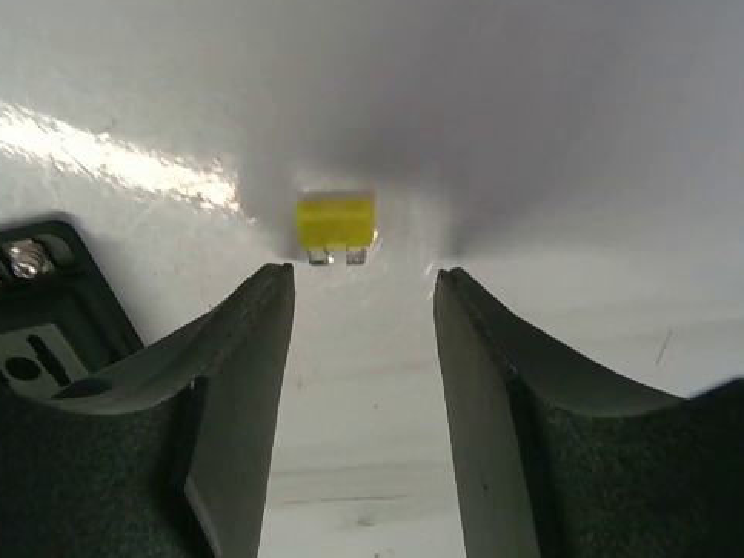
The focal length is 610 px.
The side-to-side move that centers the gripper on the yellow fuse is 4 millimetres to the left.
In camera coordinates, the yellow fuse has a depth of 146 millimetres.
